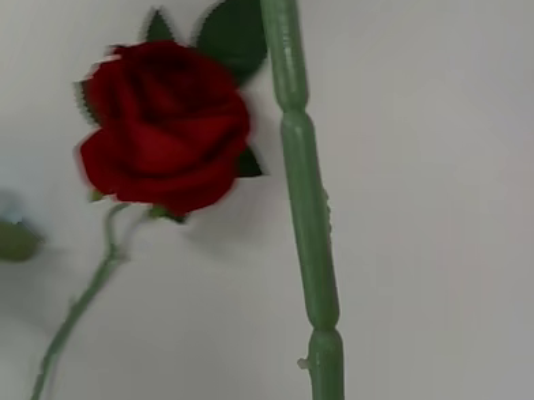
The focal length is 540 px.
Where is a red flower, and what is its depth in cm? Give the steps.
Position in the image: (177, 129)
Edge pixels: (143, 202), (182, 46)
Size in the image = √((182 - 143)² + (202 - 46)²) = 161 px
Physical size ≈ 8.5 cm
Distance = focal length × physical size / size in the image = 540 × 8.5 / 161 = 28.5 cm
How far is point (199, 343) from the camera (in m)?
0.339
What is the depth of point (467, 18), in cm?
26.0
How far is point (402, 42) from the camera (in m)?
0.274
